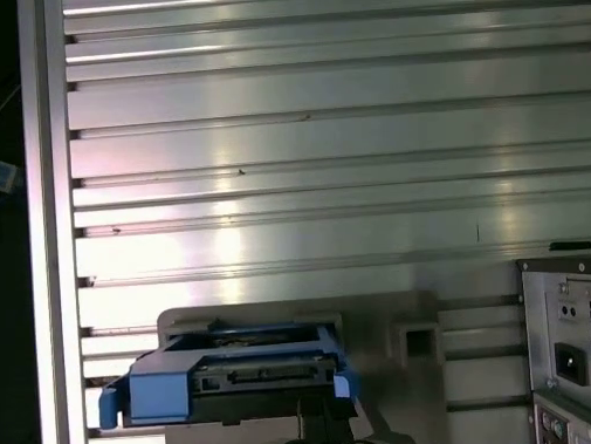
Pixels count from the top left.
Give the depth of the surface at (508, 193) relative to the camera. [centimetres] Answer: 37.3 centimetres
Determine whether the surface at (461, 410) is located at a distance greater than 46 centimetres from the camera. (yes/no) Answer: no
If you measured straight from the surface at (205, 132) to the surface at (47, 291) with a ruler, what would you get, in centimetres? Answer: 17.9 centimetres
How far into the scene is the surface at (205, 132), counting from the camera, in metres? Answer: 0.378 metres
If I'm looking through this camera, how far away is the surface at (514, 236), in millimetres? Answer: 370 millimetres
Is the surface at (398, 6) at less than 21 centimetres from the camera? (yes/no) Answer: no
